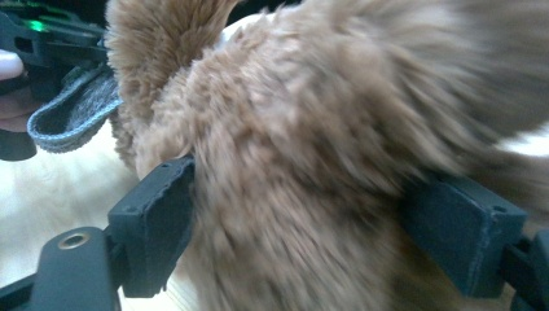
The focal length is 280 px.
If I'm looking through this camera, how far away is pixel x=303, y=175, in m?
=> The depth is 0.086 m.
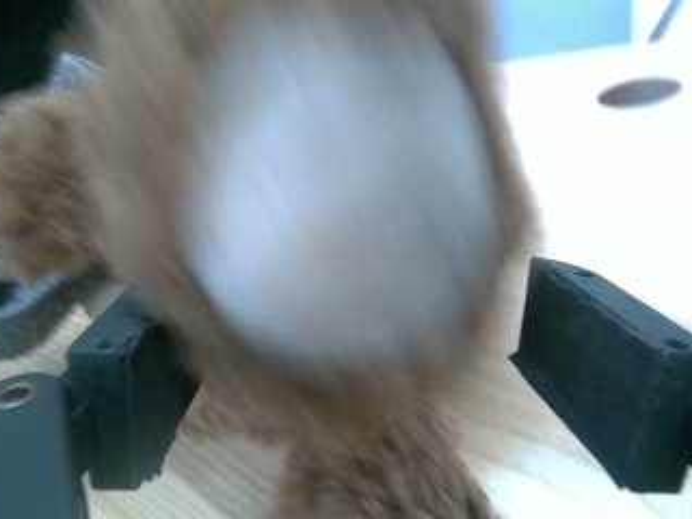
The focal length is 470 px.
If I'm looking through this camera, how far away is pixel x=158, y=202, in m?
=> The depth is 0.076 m.
